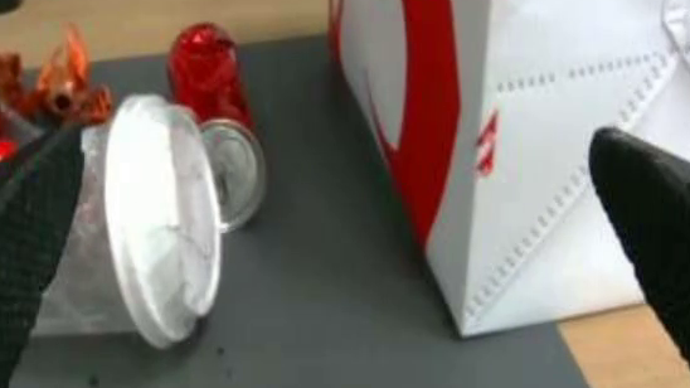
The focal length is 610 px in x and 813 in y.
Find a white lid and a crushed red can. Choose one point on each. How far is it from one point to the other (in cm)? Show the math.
White lid: at (161, 195), depth ≈ 26.9 cm
Crushed red can: at (203, 63), depth ≈ 43.9 cm
Gap across the image ≈ 5.5 cm
Depth gap = 43.9 - 26.9 = 17.0 cm
Total distance = √(gap across the image² + depth gap²) = √(5.5² + 17.0²) = 17.9 cm
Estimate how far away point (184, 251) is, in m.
0.275
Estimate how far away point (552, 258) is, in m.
0.273
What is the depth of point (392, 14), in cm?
33.3
